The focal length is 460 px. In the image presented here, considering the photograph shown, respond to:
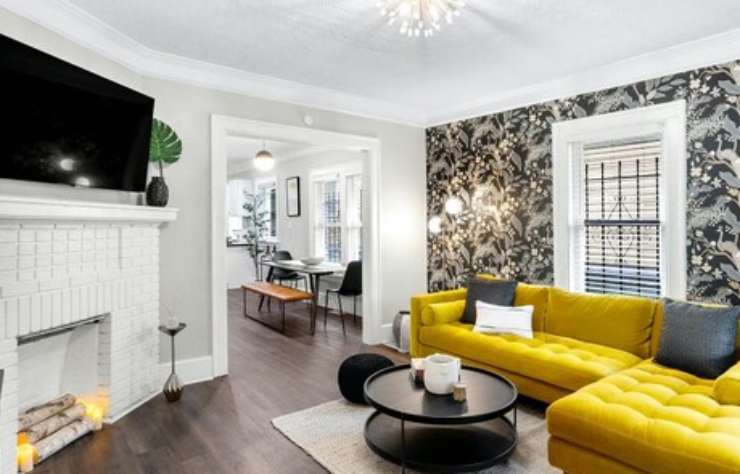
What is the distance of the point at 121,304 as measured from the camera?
3.41 m

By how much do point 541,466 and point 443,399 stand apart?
2.15 ft

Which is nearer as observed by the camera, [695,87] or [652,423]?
[652,423]

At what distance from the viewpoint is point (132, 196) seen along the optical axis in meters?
3.69

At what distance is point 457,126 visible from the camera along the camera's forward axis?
514cm

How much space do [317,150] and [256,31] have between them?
14.4 ft

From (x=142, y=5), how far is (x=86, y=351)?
2305mm

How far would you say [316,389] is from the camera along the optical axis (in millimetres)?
3822

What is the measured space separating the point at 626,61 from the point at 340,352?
379cm

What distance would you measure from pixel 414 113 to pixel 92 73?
3.23 metres

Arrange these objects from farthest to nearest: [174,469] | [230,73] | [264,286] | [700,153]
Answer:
[264,286], [230,73], [700,153], [174,469]

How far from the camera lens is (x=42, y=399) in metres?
3.16

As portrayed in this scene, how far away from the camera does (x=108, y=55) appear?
11.1 ft

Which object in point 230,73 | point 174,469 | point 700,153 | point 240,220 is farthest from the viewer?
point 240,220

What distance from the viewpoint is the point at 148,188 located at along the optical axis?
363 cm

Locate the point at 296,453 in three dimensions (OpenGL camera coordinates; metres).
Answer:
(-0.42, -1.29, -2.79)

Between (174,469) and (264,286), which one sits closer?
(174,469)

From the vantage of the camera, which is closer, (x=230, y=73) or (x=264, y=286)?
(x=230, y=73)

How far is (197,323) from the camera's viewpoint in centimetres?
404

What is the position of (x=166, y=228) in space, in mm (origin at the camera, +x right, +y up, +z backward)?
(-1632, 68, -3886)

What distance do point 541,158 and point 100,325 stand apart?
3851 millimetres

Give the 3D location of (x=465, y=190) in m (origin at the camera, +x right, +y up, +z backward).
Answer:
(1.08, 0.52, -5.07)

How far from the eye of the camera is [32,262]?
9.14 feet
